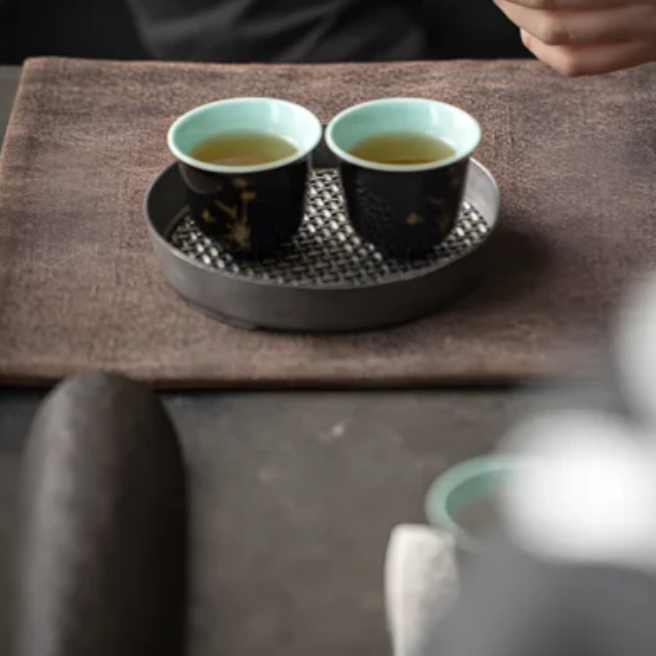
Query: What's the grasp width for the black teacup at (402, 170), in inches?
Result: 2.4in, roughly.
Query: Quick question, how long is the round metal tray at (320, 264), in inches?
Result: It comes to about 4.7in.
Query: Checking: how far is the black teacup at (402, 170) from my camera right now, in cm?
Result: The depth is 94.0cm.
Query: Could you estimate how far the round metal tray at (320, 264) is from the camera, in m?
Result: Its depth is about 0.966m.
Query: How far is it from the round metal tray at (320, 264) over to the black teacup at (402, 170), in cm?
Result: About 5.5cm, straight-line.
